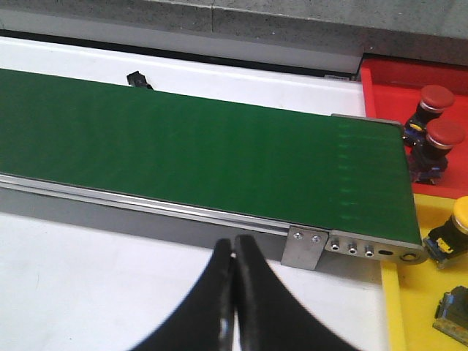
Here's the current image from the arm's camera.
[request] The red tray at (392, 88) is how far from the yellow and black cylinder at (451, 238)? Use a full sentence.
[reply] The real-world distance between the yellow and black cylinder at (451, 238) and the red tray at (392, 88) is approximately 286 millimetres.
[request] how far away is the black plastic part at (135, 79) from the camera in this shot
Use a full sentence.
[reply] The black plastic part at (135, 79) lies at roughly 532 millimetres from the camera.
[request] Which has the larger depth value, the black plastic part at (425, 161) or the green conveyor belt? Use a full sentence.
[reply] Of the black plastic part at (425, 161) and the green conveyor belt, the more remote from the camera is the black plastic part.
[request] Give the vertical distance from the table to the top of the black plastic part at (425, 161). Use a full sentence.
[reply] The top of the black plastic part at (425, 161) is 51 millimetres above the table.
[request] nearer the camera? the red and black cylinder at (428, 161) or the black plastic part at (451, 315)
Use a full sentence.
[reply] In the depth comparison of the red and black cylinder at (428, 161) and the black plastic part at (451, 315), the closer one is the black plastic part.
